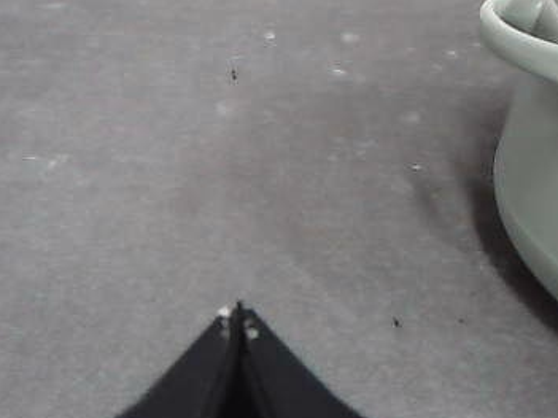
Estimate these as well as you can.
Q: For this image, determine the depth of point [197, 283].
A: 322 millimetres.
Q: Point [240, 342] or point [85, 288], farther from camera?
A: Point [85, 288].
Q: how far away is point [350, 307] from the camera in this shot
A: 317 millimetres.
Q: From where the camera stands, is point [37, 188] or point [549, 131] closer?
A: Point [549, 131].
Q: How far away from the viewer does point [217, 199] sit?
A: 377 millimetres.
